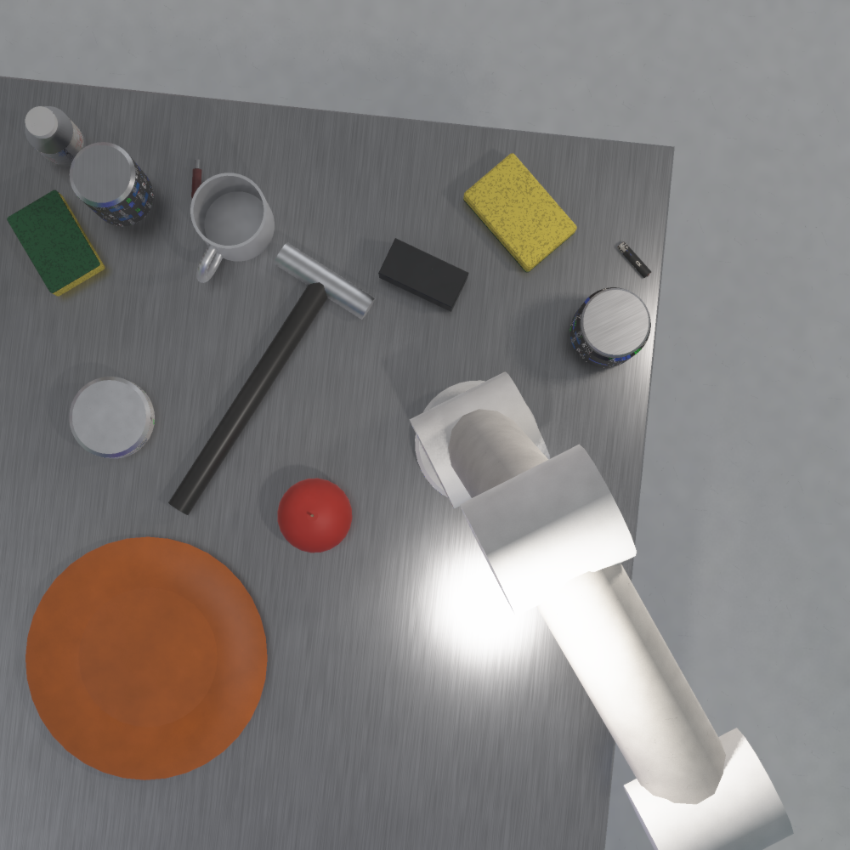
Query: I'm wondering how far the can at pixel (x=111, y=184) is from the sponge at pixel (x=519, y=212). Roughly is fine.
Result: Approximately 0.4 m.
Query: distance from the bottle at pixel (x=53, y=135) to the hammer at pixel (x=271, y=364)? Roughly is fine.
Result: Approximately 0.3 m.
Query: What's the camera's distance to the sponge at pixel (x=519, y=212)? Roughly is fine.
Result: Approximately 1.8 m.
